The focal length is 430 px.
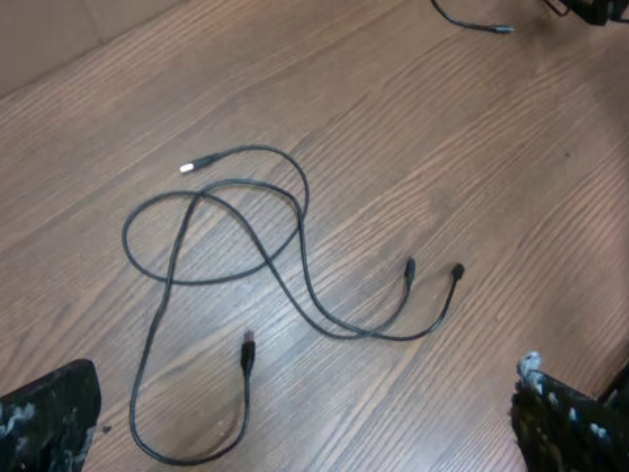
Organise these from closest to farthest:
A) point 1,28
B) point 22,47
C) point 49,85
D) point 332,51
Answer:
point 1,28 < point 22,47 < point 49,85 < point 332,51

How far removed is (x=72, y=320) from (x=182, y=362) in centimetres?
12.7

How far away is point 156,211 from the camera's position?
50.1 cm

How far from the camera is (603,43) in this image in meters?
0.685

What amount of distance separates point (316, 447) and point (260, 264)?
21.2 centimetres

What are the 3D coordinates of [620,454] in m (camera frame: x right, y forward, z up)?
(0.046, 0.064, -0.033)

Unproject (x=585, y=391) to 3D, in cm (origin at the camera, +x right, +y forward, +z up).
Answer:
(33.8, 52.8, -19.4)

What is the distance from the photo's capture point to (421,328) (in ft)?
1.685

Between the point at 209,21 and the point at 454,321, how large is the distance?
511mm

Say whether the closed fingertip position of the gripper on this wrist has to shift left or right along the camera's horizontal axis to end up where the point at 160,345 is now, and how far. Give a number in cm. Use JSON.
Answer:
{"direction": "left", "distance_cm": 16.7}

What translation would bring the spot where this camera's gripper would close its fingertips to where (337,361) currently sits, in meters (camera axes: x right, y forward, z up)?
(0.028, 0.393, -0.110)

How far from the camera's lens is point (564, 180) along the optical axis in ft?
1.979

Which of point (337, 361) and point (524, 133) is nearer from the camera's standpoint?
point (337, 361)

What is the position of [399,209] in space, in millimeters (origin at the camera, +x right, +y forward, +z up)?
(109, 549, 35)

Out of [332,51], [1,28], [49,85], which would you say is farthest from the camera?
[332,51]

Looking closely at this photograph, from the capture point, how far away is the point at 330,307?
19.79 inches

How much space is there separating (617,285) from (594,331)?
0.255 feet

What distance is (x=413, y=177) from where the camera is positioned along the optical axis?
0.564 metres

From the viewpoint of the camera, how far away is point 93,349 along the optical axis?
452 millimetres

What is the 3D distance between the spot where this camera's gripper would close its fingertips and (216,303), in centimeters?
40.6

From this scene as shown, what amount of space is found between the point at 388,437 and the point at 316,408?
0.290 ft

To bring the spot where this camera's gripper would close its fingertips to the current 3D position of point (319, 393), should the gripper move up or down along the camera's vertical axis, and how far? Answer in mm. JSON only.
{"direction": "down", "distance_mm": 143}

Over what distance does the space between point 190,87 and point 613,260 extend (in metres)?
0.617

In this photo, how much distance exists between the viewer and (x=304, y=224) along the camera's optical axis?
52.4cm

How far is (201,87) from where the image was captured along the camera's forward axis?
0.551m

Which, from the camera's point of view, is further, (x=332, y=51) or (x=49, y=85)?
(x=332, y=51)

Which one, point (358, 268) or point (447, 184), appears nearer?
point (358, 268)
